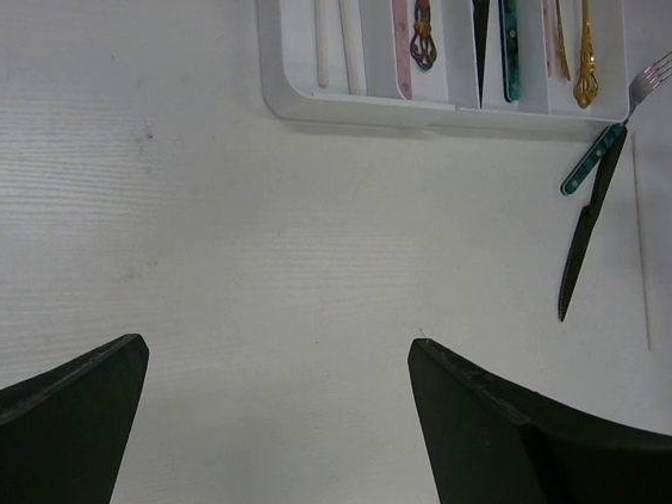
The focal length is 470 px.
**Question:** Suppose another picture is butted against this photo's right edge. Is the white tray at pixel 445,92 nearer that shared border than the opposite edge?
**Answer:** yes

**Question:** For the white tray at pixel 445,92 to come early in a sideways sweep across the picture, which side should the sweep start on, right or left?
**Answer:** right

